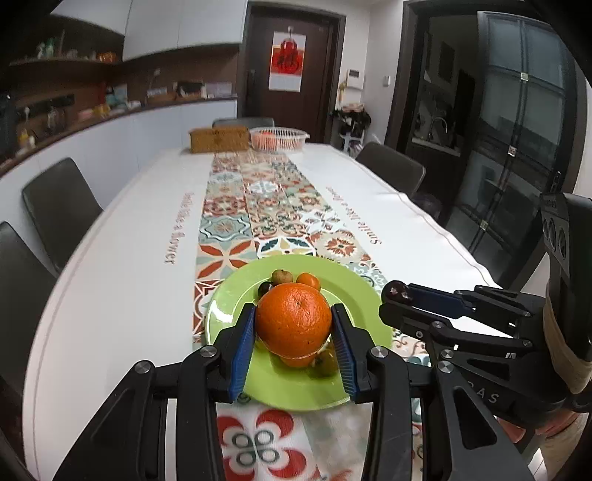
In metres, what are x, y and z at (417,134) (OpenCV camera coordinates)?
(1.294, -1.220, 1.897)

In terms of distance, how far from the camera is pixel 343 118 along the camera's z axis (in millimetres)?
1824

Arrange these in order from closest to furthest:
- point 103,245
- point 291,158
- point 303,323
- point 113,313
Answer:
point 303,323 → point 113,313 → point 103,245 → point 291,158

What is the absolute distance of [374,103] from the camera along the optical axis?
1714 millimetres

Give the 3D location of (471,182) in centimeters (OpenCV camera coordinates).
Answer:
(113.5, -44.2, 107.1)

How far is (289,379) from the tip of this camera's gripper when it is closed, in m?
0.115

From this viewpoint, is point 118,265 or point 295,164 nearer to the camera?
point 118,265

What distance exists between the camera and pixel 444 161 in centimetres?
194.0

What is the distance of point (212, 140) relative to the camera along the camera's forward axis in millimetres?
829

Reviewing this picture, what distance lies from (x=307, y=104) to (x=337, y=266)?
2311 mm

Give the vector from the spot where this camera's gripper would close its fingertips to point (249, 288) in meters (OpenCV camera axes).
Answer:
(-0.057, 0.013, 0.157)

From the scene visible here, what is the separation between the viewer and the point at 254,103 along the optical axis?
1904mm

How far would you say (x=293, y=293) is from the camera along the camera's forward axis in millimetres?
104

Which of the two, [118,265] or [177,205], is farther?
[177,205]

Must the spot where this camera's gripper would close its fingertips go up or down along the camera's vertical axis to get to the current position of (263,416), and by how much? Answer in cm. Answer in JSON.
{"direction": "down", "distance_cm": 12.3}

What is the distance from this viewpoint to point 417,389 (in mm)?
61

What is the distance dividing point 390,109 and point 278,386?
2088 mm

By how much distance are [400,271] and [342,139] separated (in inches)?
79.29

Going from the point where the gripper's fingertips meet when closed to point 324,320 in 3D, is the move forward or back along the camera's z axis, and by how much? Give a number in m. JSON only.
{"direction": "back", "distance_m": 0.030}

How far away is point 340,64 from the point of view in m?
1.647

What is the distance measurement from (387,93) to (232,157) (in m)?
1.638

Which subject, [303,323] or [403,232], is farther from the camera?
[403,232]

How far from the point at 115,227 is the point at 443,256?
2.358 feet

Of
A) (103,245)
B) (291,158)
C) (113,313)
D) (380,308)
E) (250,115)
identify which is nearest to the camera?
(380,308)

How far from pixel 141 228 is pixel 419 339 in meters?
0.490

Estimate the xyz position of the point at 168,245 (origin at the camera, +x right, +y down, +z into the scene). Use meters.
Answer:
(-0.221, -0.010, 0.360)

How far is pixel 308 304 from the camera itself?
0.099m
